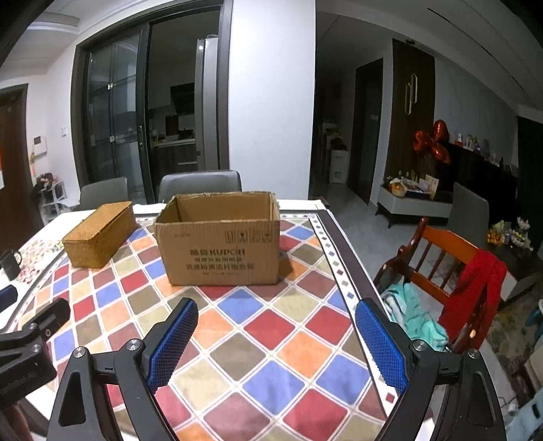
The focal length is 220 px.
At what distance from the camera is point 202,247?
0.38m

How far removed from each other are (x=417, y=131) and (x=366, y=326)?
2831 millimetres

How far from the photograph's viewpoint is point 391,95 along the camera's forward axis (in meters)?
1.94

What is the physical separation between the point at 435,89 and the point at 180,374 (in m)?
3.29

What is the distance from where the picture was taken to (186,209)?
49.2 centimetres

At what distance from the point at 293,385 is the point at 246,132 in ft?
4.86

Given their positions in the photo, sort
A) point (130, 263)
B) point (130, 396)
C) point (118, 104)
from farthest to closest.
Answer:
point (118, 104) > point (130, 263) > point (130, 396)

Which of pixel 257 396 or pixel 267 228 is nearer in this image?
pixel 257 396

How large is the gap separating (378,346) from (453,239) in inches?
26.04

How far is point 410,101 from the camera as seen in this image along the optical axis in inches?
72.47

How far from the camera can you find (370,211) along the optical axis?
2634mm

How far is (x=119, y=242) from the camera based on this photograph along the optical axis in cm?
54.8

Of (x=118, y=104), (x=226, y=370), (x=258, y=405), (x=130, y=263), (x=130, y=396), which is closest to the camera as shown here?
(x=130, y=396)

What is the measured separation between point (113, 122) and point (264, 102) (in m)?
1.33

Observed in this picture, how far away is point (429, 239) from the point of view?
577 mm

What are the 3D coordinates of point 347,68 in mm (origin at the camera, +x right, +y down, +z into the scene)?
(1299, -2716, 2993)

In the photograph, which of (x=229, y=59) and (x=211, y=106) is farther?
(x=211, y=106)

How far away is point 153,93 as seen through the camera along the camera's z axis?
9.628ft

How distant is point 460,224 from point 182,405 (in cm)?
157.6

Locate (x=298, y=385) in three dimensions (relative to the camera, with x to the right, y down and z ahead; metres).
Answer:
(0.037, 0.229, 0.240)

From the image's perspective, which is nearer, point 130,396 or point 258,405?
point 130,396

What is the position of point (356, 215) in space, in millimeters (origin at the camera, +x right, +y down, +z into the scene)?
(1038, -78, 2530)

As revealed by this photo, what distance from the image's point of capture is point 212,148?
1.61 m
